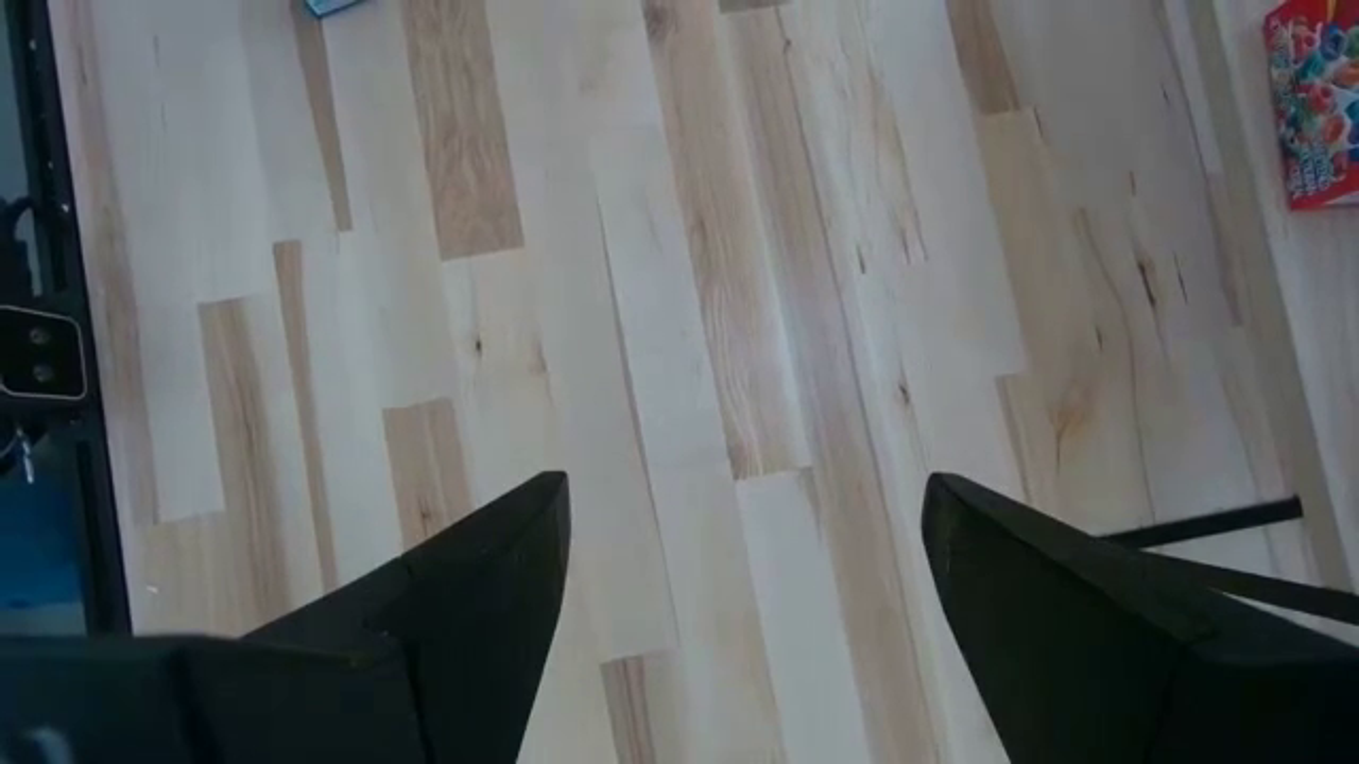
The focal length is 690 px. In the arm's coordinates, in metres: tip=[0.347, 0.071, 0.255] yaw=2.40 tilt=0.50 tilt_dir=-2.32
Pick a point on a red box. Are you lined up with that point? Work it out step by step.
Red box: pixel (1300, 60)
Going straight down, the gripper lands at: (700, 492)
Offset right in the picture ≈ 0.202 m
Offset up in the picture ≈ 0.148 m
Picture right, in the arm's axes = (cos(yaw), sin(yaw)) = (cos(2.40), sin(2.40)) = (-0.737, 0.675)
Picture up, in the arm's axes = (-sin(yaw), cos(yaw)) = (-0.675, -0.737)
Move = offset right × picture right + offset up × picture up = 0.202 × (-0.737, 0.675) + 0.148 × (-0.675, -0.737) = (-0.249, 0.027) m
New position = tip + move = (0.347, 0.071) + (-0.249, 0.027) = (0.098, 0.098) m
Length of the move = √((-0.249)² + 0.027²) = 0.250 m
Lined up (within 0.02 m)? 0.250 ≥ 0.02, so no
